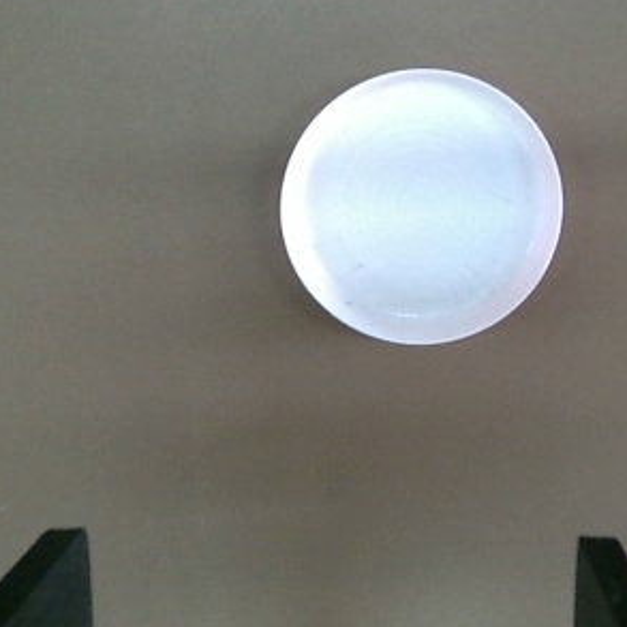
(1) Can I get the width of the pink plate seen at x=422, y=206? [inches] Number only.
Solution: 7.3
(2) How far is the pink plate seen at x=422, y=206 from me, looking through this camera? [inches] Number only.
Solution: 22.0
